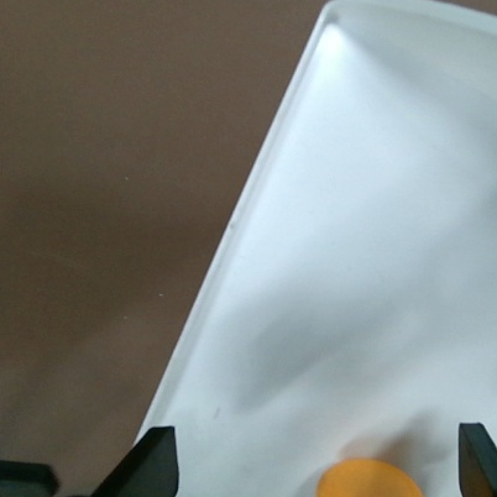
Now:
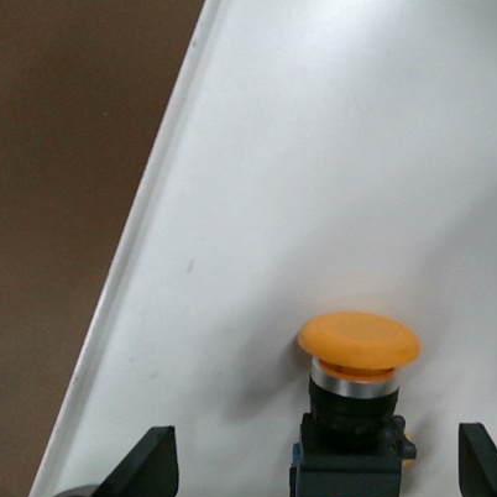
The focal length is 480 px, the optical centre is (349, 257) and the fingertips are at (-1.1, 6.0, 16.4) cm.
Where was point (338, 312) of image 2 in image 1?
[349, 459]
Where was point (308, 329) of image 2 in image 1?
[324, 490]
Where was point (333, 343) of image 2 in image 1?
out of view
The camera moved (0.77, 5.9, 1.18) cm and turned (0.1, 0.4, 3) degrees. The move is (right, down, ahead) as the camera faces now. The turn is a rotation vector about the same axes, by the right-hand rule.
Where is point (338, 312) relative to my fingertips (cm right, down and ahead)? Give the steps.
Same point in image 1: (349, 459)
Lens distortion: small
With the camera's turn undone = (349, 459) rotated by (-0.1, -0.4, -3) degrees = (356, 460)
Parallax in y = 460 - 312 = 148 px
Pixels from centre = 460 - 257 = 203 px
Depth = (focal length × move down - pixels from centre × move ahead) / parallax = (480 × 5.9 - 203 × 1.18) / 148 = (2832 - 239.54) / 148 = 2592.46 / 148 = 17.5 cm
Right of the camera = (x - centre x) × depth / focal length = (338 - 349) × 17.5 / 480 = -0.4 cm
Down from the camera = (y - centre y) × depth / focal length = (312 - 257) × 17.5 / 480 = 2.0 cm
From the fingertips = (right, down, depth) - fingertips = (-0.4, 2.0, 17.5) - (-1.1, 6.0, 16.4) = (0.7, -4.0, 1.1) cm
Between the fingers? no
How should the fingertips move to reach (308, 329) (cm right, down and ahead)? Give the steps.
Same point in image 1: (324, 490)
Lens distortion: small
With the camera's turn undone = (324, 490) rotated by (-0.1, -0.4, -3) degrees = (333, 492)
Parallax in y = 492 - 329 = 163 px
Pixels from centre = 492 - 257 = 235 px
Depth = (focal length × move down - pixels from centre × move ahead) / parallax = (480 × 5.9 - 235 × 1.18) / 163 = (2832 - 277.3) / 163 = 2554.7 / 163 = 15.7 cm
Right of the camera = (x - centre x) × depth / focal length = (308 - 349) × 15.7 / 480 = -1.3 cm
Down from the camera = (y - centre y) × depth / focal length = (329 - 257) × 15.7 / 480 = 2.4 cm
From the fingertips = (right, down, depth) - fingertips = (-1.3, 2.4, 15.7) - (-1.1, 6.0, 16.4) = (-0.2, -3.6, -0.7) cm
Between the fingers? no
